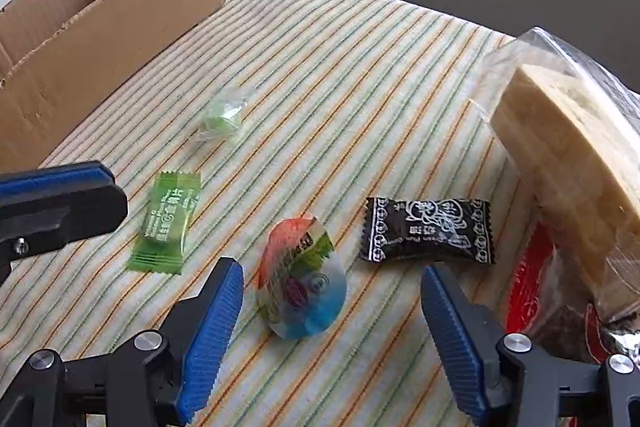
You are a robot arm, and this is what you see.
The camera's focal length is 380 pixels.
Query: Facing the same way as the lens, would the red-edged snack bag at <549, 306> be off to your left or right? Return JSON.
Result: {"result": "right"}
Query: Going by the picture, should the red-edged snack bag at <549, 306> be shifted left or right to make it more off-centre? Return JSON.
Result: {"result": "right"}
